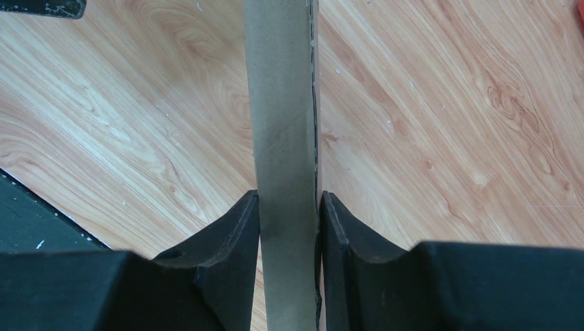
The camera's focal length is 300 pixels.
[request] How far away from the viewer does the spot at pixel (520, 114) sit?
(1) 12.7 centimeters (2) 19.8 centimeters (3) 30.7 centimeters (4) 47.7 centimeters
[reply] (3) 30.7 centimeters
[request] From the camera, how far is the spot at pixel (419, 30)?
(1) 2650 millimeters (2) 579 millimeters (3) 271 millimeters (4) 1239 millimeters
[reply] (3) 271 millimeters
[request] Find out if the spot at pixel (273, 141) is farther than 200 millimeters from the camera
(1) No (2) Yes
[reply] (1) No
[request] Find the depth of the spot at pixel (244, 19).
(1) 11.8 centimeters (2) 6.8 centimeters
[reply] (1) 11.8 centimeters
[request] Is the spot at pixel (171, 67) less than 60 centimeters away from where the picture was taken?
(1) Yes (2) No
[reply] (1) Yes
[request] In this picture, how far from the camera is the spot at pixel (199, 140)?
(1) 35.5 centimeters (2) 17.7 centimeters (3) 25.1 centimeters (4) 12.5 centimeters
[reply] (3) 25.1 centimeters
